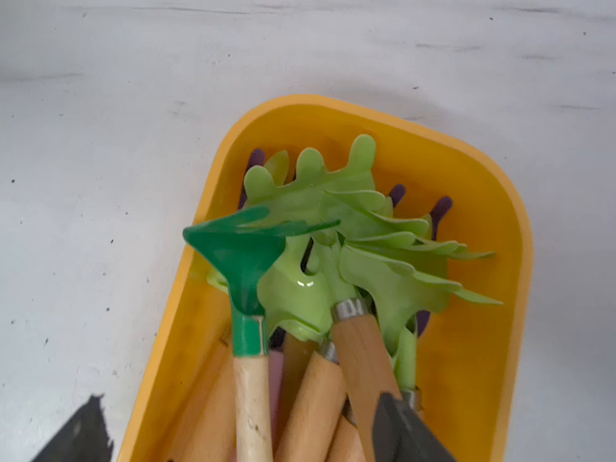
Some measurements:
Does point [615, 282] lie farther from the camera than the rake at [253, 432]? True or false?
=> true
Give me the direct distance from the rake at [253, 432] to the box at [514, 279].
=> 5.3 in
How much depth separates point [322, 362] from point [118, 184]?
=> 1.7 in
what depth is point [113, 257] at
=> 9.9 in
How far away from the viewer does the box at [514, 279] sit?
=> 8.2 in
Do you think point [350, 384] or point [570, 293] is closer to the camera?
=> point [350, 384]
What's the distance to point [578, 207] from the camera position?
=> 12.3 in
